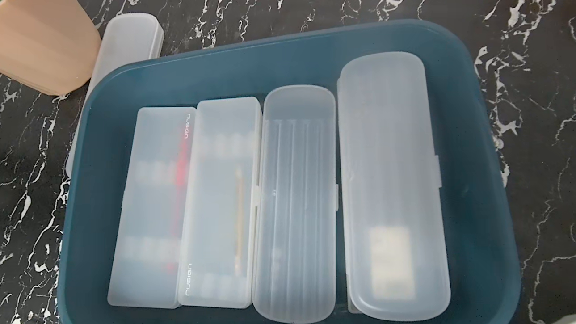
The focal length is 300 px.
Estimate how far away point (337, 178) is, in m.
0.283
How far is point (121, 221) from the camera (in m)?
0.300
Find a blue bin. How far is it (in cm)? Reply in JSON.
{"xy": [246, 69], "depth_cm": 29.6}
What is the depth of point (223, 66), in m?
0.294
